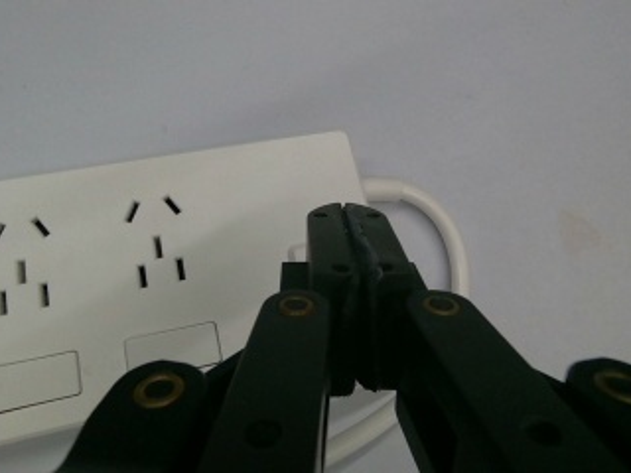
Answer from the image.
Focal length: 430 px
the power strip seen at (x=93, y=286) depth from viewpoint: 6 in
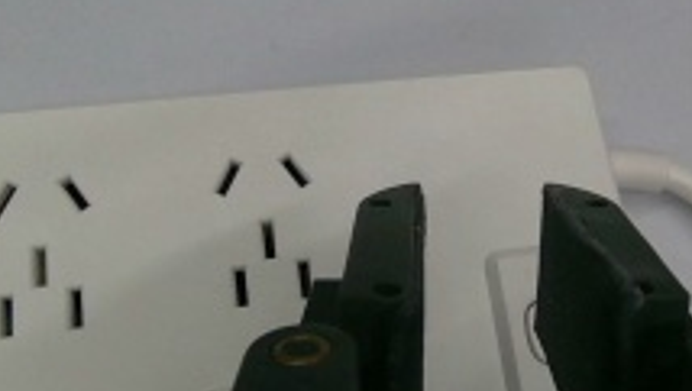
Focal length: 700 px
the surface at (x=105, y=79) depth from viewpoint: 7 in
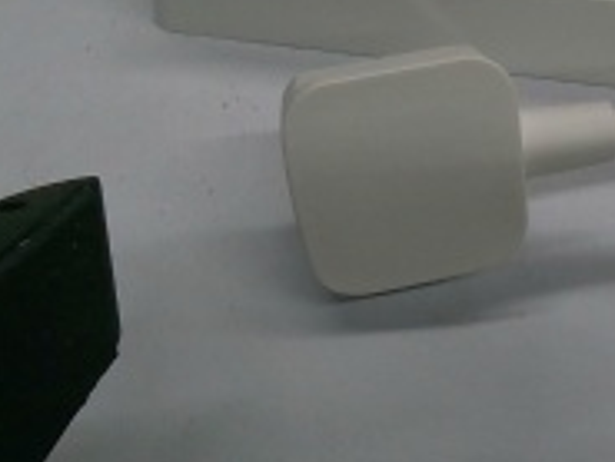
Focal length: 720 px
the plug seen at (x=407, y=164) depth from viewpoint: 4 in
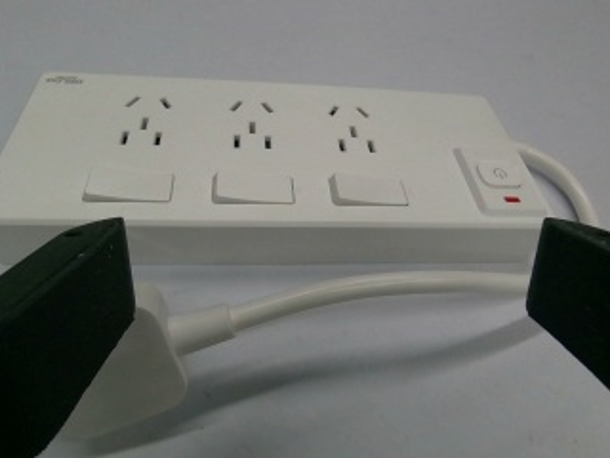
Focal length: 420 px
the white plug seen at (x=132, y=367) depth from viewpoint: 4 in
